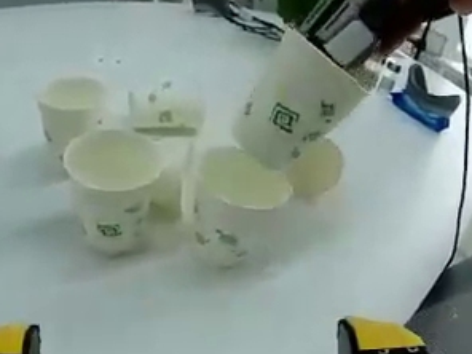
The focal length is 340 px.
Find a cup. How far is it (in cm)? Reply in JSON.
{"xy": [112, 166], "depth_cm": 24.6}
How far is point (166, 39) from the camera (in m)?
0.774
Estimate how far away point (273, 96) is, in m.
0.213
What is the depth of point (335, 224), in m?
0.349
